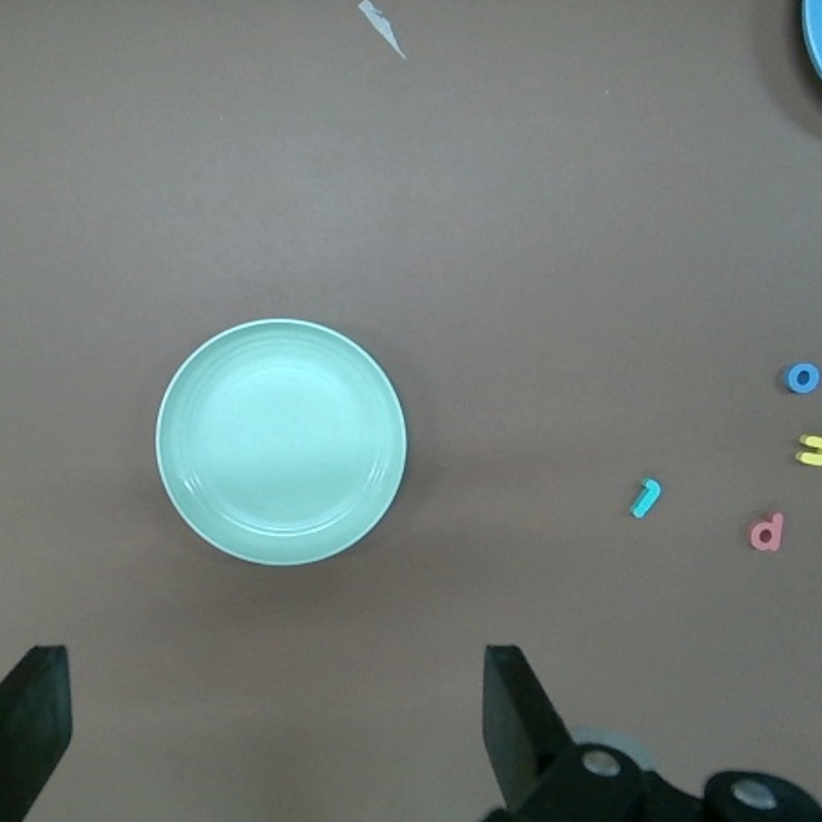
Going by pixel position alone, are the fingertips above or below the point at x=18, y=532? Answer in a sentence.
In the image, the fingertips are below the point at x=18, y=532.
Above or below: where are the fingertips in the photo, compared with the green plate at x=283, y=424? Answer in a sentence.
In the photo, the fingertips are below the green plate at x=283, y=424.
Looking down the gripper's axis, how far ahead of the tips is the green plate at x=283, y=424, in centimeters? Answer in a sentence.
The remaining forward travel before the fingers are even with the green plate at x=283, y=424 is 41.0 centimeters.
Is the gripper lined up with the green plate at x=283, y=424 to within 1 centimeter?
No.
